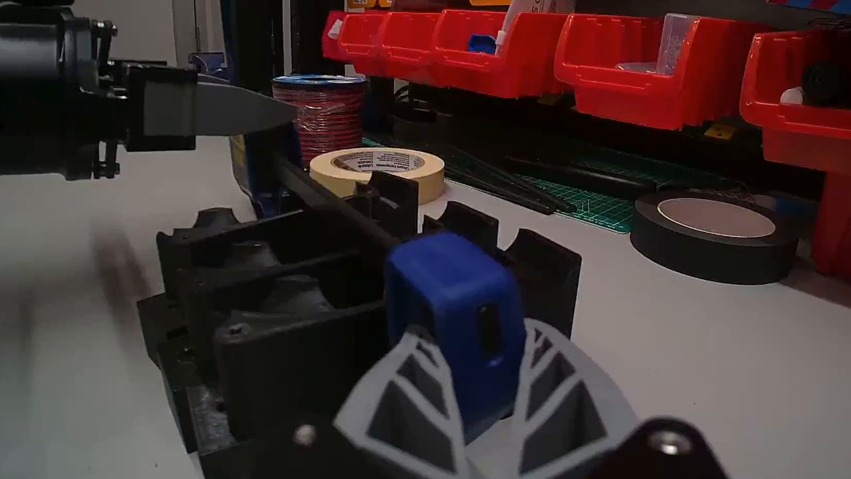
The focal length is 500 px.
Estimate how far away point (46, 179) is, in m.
0.425
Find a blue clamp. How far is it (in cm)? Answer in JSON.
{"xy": [445, 286], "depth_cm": 11.1}
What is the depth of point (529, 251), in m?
0.190
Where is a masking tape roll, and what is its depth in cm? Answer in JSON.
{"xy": [336, 170], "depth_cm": 39.8}
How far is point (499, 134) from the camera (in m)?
0.645
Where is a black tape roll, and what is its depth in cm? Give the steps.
Pixel: (705, 234)
Edges: (634, 214), (794, 258)
Size in pixels = √((794 − 634)² + (258 − 214)²) = 166 px
Physical size ≈ 10.4 cm
Depth = focal length × physical size / size in pixels = 500 × 10.4 / 166 = 31.3 cm
